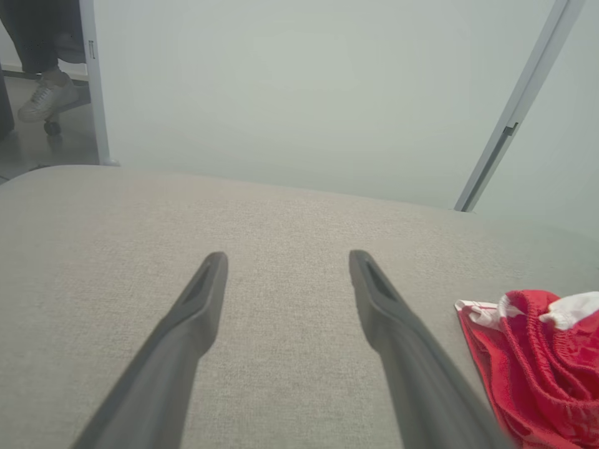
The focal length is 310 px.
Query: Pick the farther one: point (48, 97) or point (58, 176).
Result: point (48, 97)
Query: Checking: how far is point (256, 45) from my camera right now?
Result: 26.4 inches
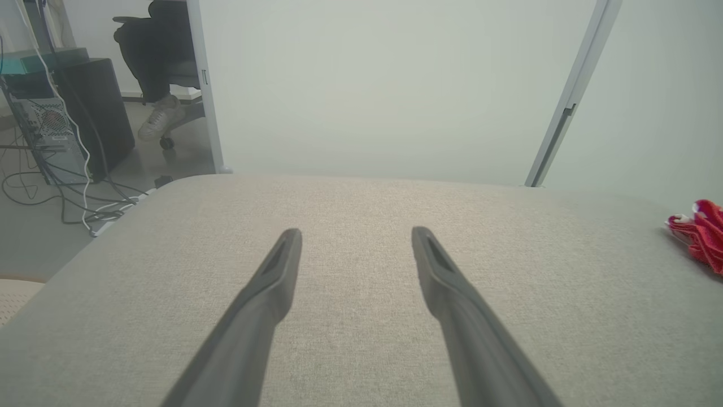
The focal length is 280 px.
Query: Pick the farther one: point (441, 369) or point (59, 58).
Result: point (59, 58)
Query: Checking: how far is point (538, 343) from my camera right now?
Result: 10.0 inches
